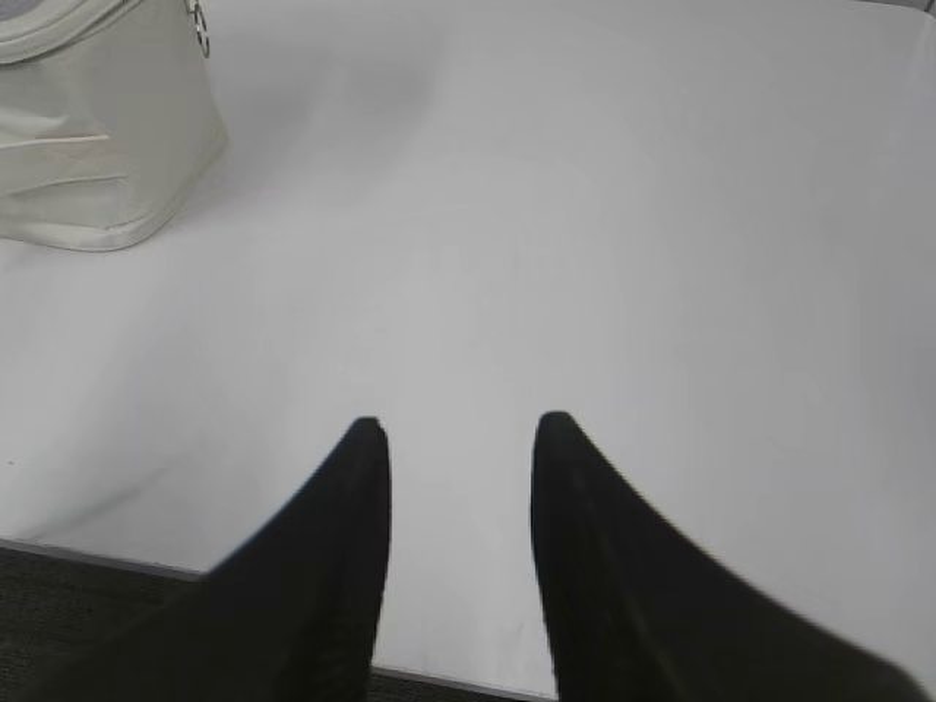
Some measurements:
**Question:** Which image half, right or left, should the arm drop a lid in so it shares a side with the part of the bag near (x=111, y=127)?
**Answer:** left

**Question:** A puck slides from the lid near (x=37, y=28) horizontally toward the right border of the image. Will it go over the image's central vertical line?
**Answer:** yes

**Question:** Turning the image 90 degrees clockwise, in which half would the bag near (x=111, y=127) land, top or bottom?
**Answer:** top

